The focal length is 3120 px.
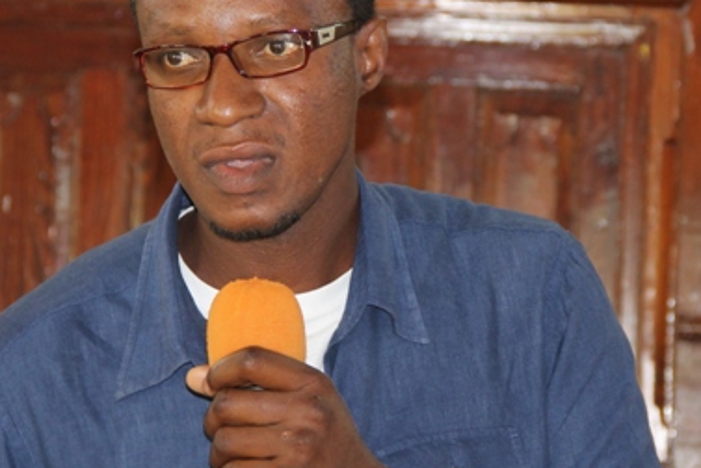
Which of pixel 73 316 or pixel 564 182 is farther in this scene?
pixel 564 182

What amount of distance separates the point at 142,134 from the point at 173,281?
228 cm

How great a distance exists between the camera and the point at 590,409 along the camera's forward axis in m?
3.57

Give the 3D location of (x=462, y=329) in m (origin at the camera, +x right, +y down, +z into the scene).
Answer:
(0.13, 0.11, 3.69)

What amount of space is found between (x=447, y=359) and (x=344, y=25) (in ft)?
1.37

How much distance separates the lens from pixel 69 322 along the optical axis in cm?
357

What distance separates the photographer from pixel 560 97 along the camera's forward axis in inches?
230

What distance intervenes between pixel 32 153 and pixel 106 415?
239cm

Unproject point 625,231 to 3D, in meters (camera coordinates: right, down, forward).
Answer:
(0.51, -0.01, 5.76)

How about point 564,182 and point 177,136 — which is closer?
point 177,136

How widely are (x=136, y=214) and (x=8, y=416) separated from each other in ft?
7.96

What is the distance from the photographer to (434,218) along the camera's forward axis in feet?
12.9

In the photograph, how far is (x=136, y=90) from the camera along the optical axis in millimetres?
5880

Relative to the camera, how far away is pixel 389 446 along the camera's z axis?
3.54 m

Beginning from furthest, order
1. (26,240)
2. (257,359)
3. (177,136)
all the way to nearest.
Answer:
(26,240)
(177,136)
(257,359)

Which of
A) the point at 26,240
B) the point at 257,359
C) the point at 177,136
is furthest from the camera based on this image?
the point at 26,240

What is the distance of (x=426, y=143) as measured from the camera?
5.86 m

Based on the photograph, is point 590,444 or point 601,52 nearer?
point 590,444

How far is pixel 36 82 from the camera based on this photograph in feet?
19.2

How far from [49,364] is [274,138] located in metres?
0.36

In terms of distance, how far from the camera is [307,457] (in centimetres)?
265

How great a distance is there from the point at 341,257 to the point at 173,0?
536mm

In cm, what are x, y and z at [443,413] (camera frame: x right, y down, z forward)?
(11, 21, 359)
